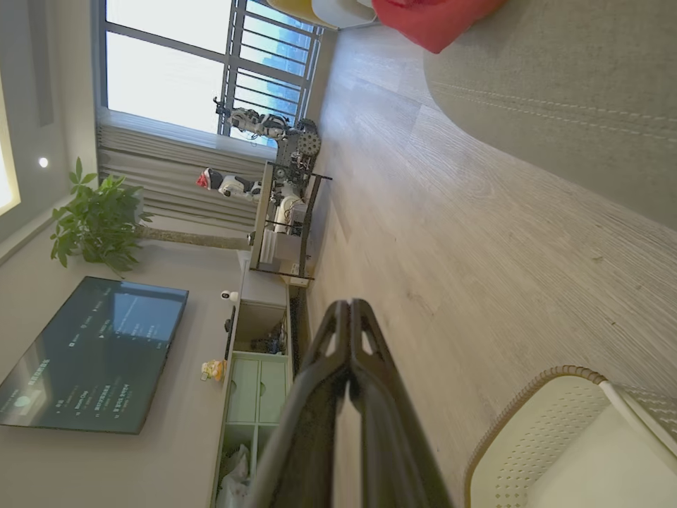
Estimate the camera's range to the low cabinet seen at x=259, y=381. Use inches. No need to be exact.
Its depth is about 73 inches.
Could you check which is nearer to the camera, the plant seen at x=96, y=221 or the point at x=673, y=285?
The point at x=673, y=285 is closest.
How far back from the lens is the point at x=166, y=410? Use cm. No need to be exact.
It's roughly 204 centimeters from the lens.
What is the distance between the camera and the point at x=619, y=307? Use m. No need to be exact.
Somewhere near 0.48 meters.
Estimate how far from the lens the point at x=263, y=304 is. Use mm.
2370 millimeters.
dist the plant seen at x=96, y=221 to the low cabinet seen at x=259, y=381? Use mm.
It comes to 2360 millimeters.
